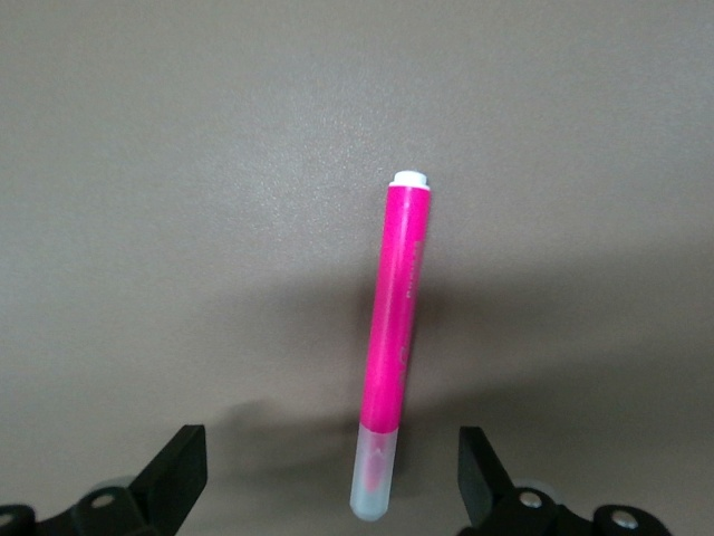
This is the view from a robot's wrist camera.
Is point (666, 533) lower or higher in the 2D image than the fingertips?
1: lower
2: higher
1: lower
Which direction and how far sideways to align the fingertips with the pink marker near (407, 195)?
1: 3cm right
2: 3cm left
1: 3cm right
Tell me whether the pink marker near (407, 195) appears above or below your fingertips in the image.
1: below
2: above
2: above
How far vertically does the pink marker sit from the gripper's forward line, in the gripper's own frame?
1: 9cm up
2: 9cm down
1: 9cm up
